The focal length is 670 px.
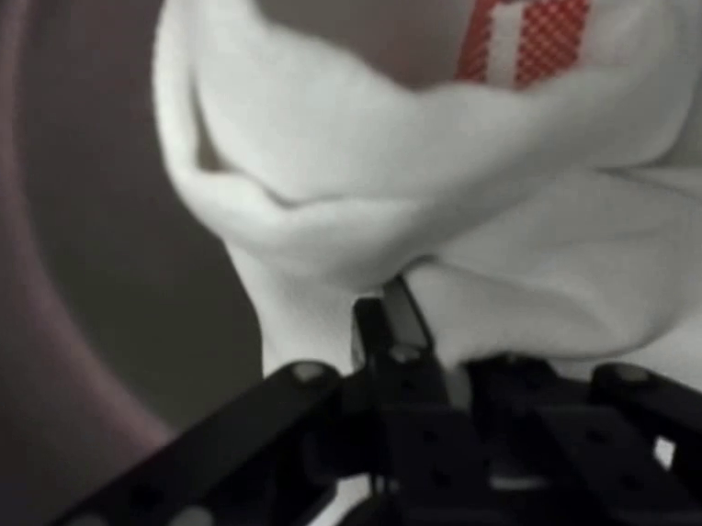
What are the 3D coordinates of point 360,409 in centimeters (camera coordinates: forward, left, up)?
(12.2, -0.2, -2.6)

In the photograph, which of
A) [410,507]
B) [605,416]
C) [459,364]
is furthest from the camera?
[459,364]

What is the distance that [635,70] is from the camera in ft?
0.459

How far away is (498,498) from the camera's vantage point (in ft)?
0.293

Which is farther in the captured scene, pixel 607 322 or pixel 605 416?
pixel 607 322

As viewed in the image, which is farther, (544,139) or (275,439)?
(544,139)

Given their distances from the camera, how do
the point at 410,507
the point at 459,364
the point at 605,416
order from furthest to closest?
1. the point at 459,364
2. the point at 605,416
3. the point at 410,507

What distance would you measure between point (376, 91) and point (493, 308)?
50 mm

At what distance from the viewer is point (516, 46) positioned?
0.142 metres

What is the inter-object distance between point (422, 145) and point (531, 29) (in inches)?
1.31

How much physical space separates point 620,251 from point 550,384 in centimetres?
3.6

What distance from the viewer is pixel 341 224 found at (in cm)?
14.4

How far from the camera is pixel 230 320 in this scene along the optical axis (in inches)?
8.19

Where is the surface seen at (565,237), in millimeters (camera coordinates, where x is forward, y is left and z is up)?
(144, -44, 5)

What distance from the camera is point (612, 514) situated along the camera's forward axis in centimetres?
8.8

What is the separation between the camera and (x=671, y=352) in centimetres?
14.8

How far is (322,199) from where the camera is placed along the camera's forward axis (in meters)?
0.145

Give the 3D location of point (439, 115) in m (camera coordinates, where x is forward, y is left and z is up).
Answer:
(0.136, -0.018, 0.030)

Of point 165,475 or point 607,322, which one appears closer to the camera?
point 165,475

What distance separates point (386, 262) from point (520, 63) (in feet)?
0.164

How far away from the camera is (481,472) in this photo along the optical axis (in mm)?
93

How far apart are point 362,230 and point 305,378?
3.9cm

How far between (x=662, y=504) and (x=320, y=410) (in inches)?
1.98
